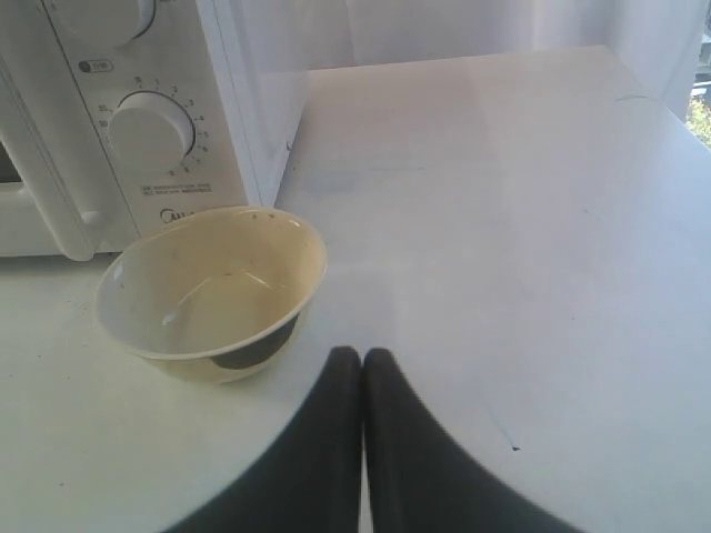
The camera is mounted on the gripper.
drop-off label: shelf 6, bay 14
The white table located at (533, 221) is how far from the control panel located at (168, 123), in centimetres?
25.9

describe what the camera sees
A cream bowl sits on a white table in front of a white microwave with dials, with dark gripper fingers at the bottom of the frame.

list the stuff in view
bowl, microwave, white table, gripper fingers

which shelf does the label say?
The label says shelf 6.

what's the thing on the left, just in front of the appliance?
It's a cream-colored bowl.

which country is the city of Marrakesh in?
Marrakesh is in Morocco.

what depth is the control panel located at (168, 123) at
Answer in centimetres.
30.7

